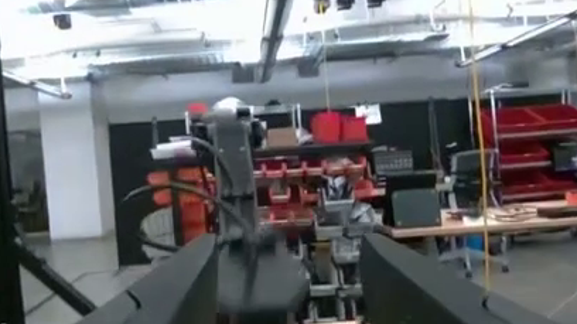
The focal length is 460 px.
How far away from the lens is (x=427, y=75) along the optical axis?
17.363 feet

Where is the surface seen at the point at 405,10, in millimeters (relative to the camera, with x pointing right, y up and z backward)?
(1160, 1525, -4754)

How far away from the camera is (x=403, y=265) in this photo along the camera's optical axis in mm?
86

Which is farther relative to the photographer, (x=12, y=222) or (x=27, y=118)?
(x=27, y=118)

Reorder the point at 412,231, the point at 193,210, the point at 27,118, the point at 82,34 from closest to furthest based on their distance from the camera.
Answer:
the point at 412,231 < the point at 193,210 < the point at 82,34 < the point at 27,118

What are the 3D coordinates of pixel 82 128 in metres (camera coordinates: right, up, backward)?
(-2.410, 0.397, -5.105)

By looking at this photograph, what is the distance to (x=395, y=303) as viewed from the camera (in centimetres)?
8.6

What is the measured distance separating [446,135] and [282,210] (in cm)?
326.2

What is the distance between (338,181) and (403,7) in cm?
302.9

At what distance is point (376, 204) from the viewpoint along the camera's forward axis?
99.10 inches

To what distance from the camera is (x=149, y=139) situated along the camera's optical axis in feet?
15.21

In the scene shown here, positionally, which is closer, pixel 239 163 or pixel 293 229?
pixel 239 163

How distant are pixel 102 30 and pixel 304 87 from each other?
2256 mm

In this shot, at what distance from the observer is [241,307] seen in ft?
0.97

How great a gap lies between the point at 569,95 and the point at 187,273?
6089 millimetres

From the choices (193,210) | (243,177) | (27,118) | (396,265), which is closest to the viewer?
(396,265)

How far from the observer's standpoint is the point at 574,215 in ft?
7.96

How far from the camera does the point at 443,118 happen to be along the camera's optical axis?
5131mm

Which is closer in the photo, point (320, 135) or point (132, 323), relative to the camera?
point (132, 323)

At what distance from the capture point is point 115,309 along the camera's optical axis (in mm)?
65

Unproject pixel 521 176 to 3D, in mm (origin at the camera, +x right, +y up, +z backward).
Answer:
(2370, -150, -4899)

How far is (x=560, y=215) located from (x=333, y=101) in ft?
10.03

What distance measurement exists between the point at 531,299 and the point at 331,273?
1.75 metres
